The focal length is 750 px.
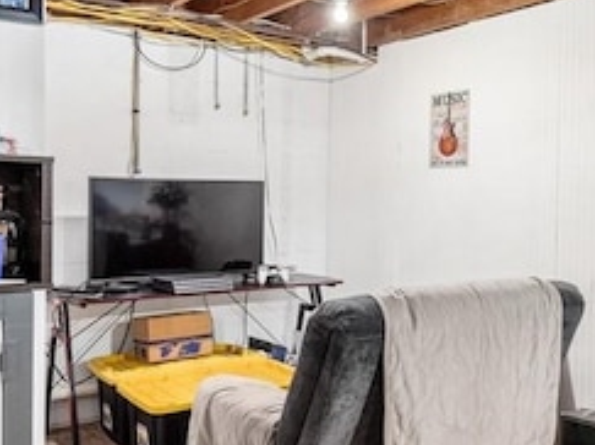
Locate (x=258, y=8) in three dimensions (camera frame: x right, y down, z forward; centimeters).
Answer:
(-19, -126, 463)

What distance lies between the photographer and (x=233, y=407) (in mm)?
2552

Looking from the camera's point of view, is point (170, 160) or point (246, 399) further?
point (170, 160)

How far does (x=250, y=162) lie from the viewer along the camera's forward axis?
516 cm

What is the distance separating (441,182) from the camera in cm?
433

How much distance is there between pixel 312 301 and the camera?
4.88m

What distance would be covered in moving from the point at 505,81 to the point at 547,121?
379mm

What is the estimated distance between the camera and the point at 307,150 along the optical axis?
210 inches

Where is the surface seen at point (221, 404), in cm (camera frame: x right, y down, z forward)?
(-23, 60, 261)

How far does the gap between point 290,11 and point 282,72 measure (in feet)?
1.36

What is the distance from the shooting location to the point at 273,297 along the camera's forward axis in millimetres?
5207

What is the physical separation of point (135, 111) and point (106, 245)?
2.88 ft

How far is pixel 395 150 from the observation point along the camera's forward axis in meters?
4.73

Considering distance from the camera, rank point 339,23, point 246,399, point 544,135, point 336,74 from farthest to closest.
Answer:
1. point 336,74
2. point 339,23
3. point 544,135
4. point 246,399

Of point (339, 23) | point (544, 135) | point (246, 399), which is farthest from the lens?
point (339, 23)

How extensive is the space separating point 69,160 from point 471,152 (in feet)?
7.38

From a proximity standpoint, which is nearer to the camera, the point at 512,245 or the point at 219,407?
the point at 219,407

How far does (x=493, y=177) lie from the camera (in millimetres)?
3958

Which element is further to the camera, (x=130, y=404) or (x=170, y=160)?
(x=170, y=160)

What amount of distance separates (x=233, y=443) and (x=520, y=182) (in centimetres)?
208

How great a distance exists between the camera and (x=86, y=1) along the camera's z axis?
4392 mm

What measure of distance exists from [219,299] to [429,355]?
2.93 m

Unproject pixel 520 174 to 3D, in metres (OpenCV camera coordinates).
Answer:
(1.16, -0.25, 3.78)
